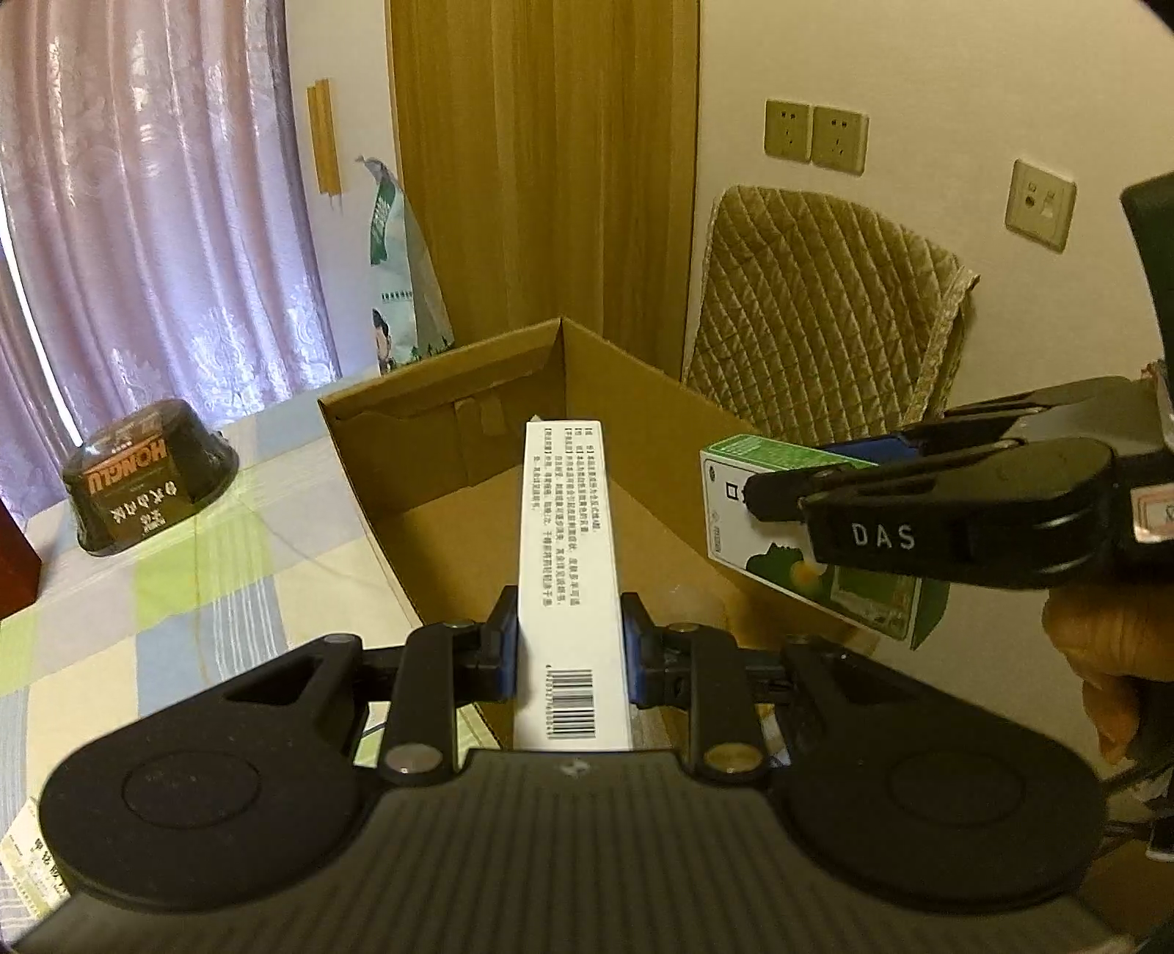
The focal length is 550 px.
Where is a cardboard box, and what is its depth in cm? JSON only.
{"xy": [430, 442], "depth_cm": 42.9}
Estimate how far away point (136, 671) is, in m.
0.306
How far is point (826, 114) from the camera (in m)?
0.581
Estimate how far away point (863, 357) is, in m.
0.635
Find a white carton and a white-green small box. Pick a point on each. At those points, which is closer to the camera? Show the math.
White carton: pixel (572, 684), depth ≈ 11.6 cm
White-green small box: pixel (899, 607), depth ≈ 15.1 cm
Depths: 11.6 < 15.1
Closer: white carton
